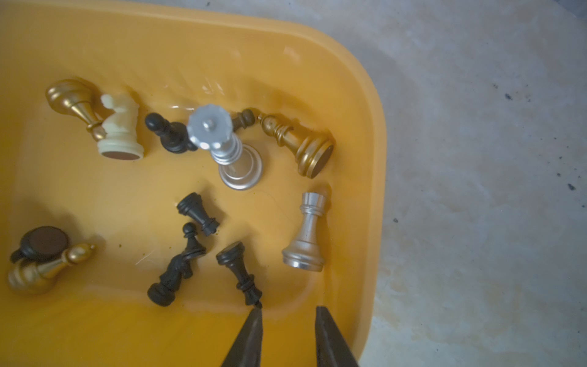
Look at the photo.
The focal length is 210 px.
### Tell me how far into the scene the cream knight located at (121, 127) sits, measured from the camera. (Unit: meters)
About 0.138m.

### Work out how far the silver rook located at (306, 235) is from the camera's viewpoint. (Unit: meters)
About 0.135m.

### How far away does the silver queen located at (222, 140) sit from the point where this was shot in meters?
About 0.089m.

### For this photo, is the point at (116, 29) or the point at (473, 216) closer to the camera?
The point at (116, 29).

